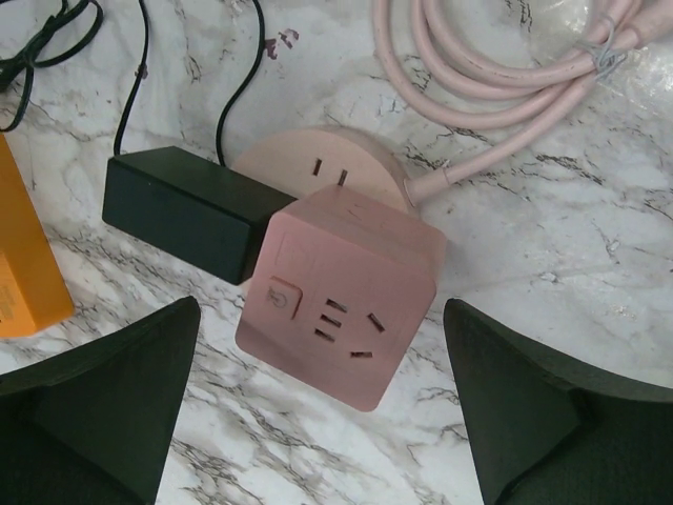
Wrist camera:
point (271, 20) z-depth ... 20.0 cm.
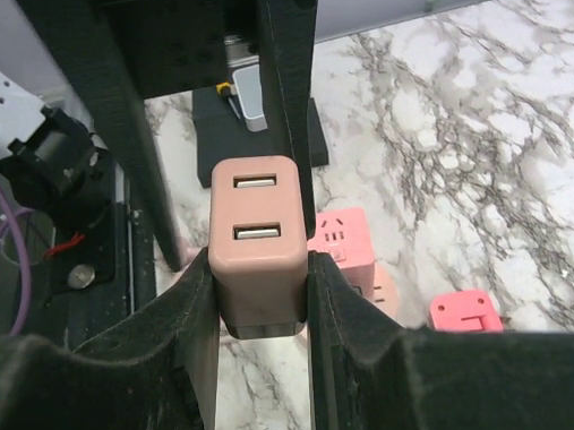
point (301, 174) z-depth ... 15.1 cm.
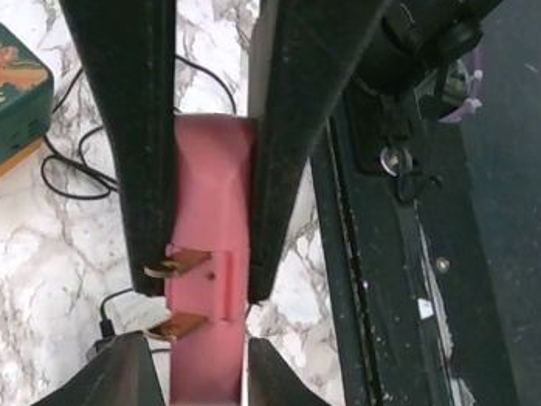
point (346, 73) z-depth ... 10.3 cm.
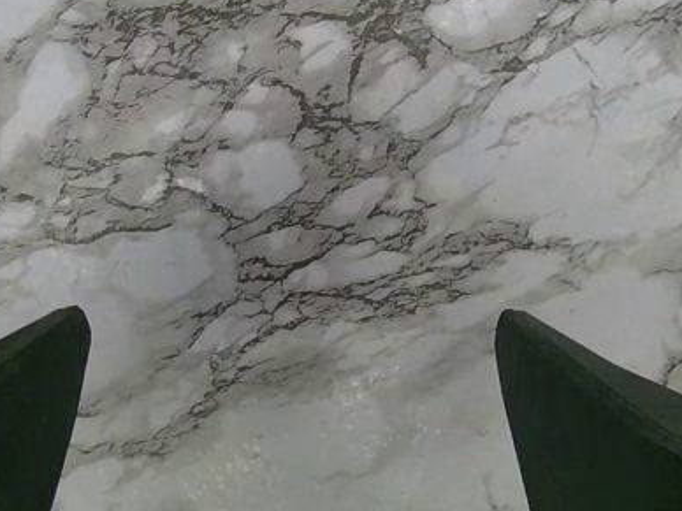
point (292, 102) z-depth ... 22.2 cm.
